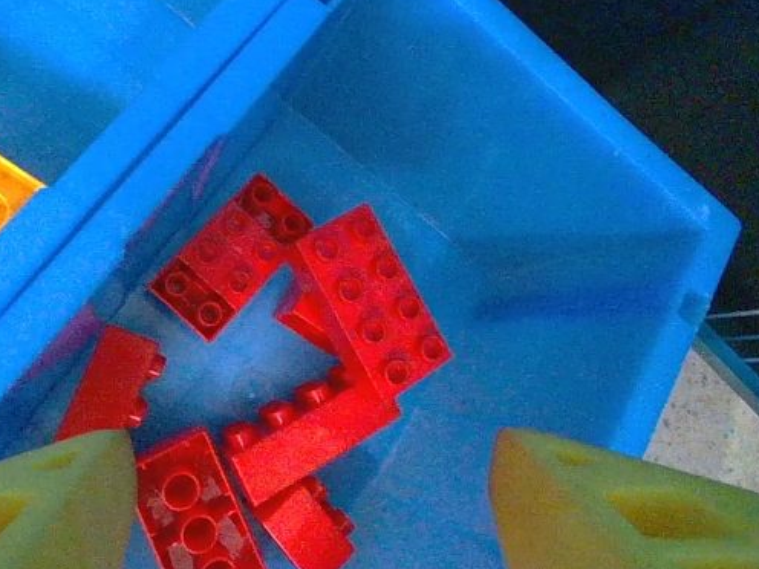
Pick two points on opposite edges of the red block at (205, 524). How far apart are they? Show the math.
Physical size ≈ 3.1 cm
Opposite edges: (153, 547), (239, 510)
Size in pixels = √((239 - 153)² + (547 - 510)²) = 94 px
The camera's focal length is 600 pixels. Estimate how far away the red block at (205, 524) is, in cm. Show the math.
Distance from the camera = focal length · physical size / size in pixels = 600 · 3.1 / 94 = 19.8 cm
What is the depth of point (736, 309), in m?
0.32
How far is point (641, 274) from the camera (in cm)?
19.1
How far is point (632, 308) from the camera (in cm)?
18.7
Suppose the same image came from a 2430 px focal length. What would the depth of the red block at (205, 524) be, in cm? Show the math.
Distance from the camera = focal length · physical size / size in pixels = 2430 · 3.1 / 94 = 80.1 cm
